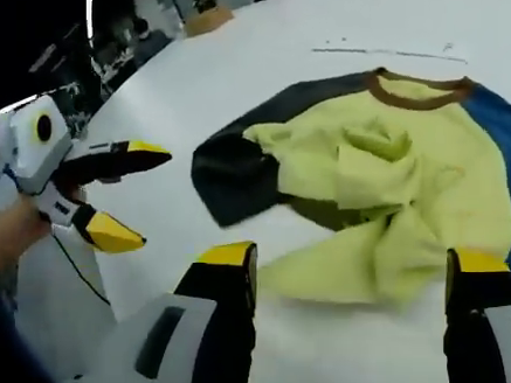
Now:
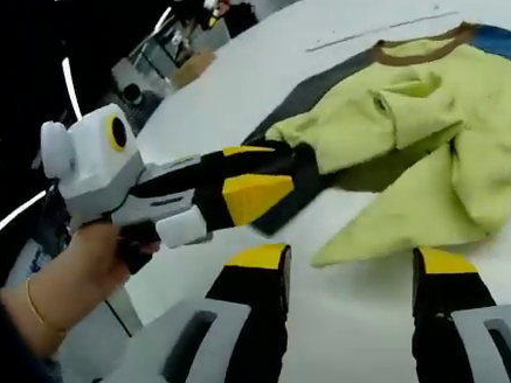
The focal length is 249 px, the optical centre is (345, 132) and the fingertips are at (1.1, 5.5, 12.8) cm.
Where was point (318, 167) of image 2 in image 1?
[278, 184]
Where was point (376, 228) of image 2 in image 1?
[299, 269]
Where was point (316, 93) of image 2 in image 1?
[302, 103]
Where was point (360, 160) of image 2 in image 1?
[311, 196]
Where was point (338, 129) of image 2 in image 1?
[303, 155]
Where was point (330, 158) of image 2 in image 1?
[289, 180]
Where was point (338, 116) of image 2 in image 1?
[308, 142]
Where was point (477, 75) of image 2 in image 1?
[453, 142]
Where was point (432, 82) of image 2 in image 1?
[401, 145]
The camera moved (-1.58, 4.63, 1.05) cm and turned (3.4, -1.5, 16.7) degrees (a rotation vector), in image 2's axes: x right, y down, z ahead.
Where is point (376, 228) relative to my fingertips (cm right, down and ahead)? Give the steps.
Same point in image 1: (299, 269)
Lens distortion: too large to triangulate
Estimated depth ≈ 12.0 cm
Right of the camera ≈ 1.6 cm
Down from the camera ≈ 4.9 cm
Offset = (right, down, depth) - fingertips = (1.6, 4.9, 12.0) - (1.1, 5.5, 12.8) = (0.5, -0.6, -0.8) cm
Is that point where the fingertips would close? yes
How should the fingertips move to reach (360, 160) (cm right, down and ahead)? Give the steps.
Same point in image 1: (311, 196)
Lens distortion: small
Corrected for the turn = (311, 196) rotated by (-3.4, 1.5, -16.7) degrees = (339, 218)
Shift in y = 218 - 160 = 58 px
Pixels from centre = 218 - 132 = 86 px
Depth = (focal length · move down - pixels from centre · move ahead) / shift = (249 · 4.63 - 86 · 1.05) / 58 = (1152.87 - 90.3) / 58 = 1062.57 / 58 = 18.3 cm
Right of the camera = (x - centre x) · depth / focal length = (360 - 345) · 18.3 / 249 = 1.1 cm
Down from the camera = (y - centre y) · depth / focal length = (160 - 132) · 18.3 / 249 = 2.1 cm
Offset = (right, down, depth) - fingertips = (1.1, 2.1, 18.3) - (1.1, 5.5, 12.8) = (0.0, -3.4, 5.5) cm
Is that point where the fingertips would close? no
